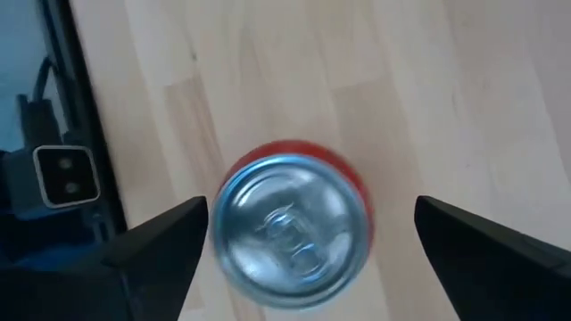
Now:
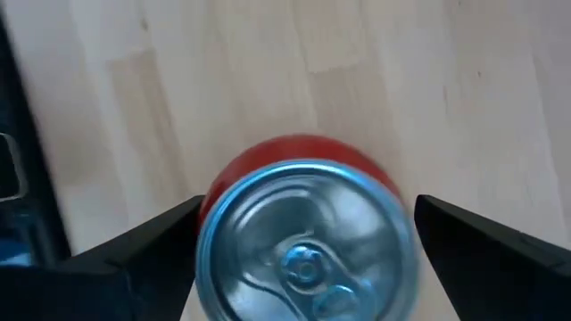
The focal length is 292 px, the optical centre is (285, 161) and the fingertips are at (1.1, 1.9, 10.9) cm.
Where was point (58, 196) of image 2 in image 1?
[122, 198]
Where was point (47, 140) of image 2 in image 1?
[115, 153]
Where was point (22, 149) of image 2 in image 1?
[97, 160]
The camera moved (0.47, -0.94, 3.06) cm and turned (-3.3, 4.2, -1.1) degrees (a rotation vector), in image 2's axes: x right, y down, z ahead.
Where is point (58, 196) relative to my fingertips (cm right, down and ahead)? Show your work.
In image 1: (122, 198)
Lens distortion: small
With the camera's turn undone = (122, 198) rotated by (3.3, -4.2, 1.1) degrees = (93, 179)
Parallax in x = 93 - 58 = 35 px
Pixels from centre = 93 - 285 = -192 px
Depth = (focal length × move right - pixels from centre × move ahead) / parallax = (292 × 0.47 - (-192) × 3.06) / 35 = (137.24 - (-587.52)) / 35 = 724.76 / 35 = 20.7 cm
Right of the camera ≈ -16.3 cm
Down from the camera ≈ 2.6 cm
From the fingertips = (right, down, depth) - fingertips = (-16.3, 2.6, 20.7) - (1.1, 1.9, 10.9) = (-17.4, 0.7, 9.8) cm
Between the fingers? no
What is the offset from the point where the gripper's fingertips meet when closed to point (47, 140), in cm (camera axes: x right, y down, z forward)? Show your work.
In image 1: (115, 153)
Lens distortion: small
With the camera's turn undone = (115, 153) rotated by (3.3, -4.2, 1.1) degrees = (85, 132)
Parallax in x = 85 - 47 = 38 px
Pixels from centre = 85 - 285 = -200 px
Depth = (focal length × move right - pixels from centre × move ahead) / parallax = (292 × 0.47 - (-200) × 3.06) / 38 = (137.24 - (-612)) / 38 = 749.24 / 38 = 19.7 cm
Right of the camera = (x - centre x) × depth / focal length = (47 - 285) × 19.7 / 292 = -16.1 cm
Down from the camera = (y - centre y) × depth / focal length = (140 - 161) × 19.7 / 292 = -1.4 cm
From the fingertips = (right, down, depth) - fingertips = (-16.1, -1.4, 19.7) - (1.1, 1.9, 10.9) = (-17.2, -3.3, 8.8) cm
Between the fingers? no
